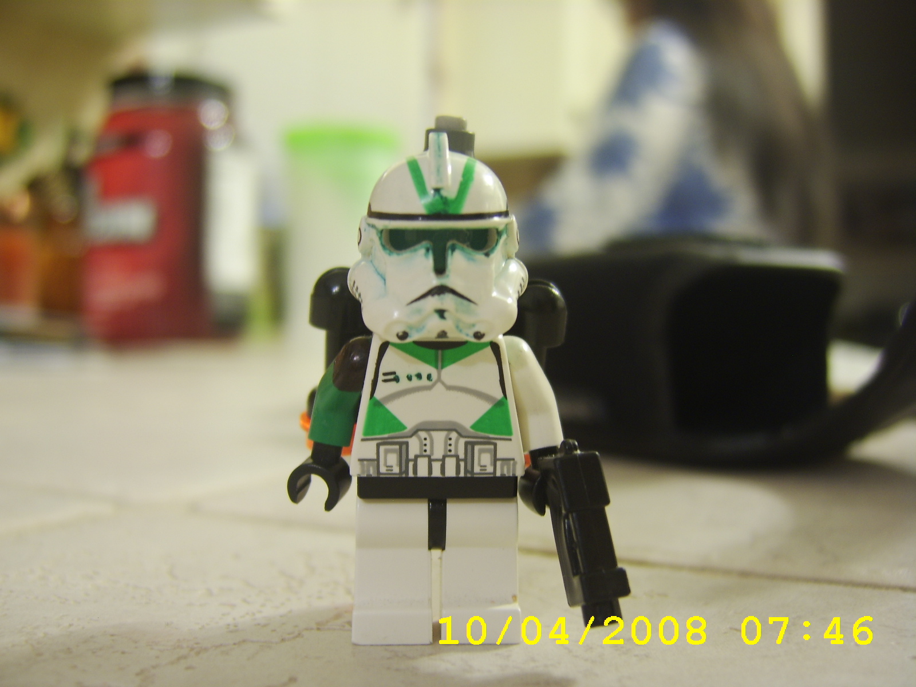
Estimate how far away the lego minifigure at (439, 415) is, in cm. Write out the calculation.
Edges: (390, 167), (513, 642)
Actual span ≈ 4.8 cm
Span in the image = sqrt((513 - 390)^2 + (642 - 167)^2) = 491 px
Focal length ≈ 820 px
Depth = focal length * actual span / span in the image = 820 * 4.8 / 491 = 8.0 cm
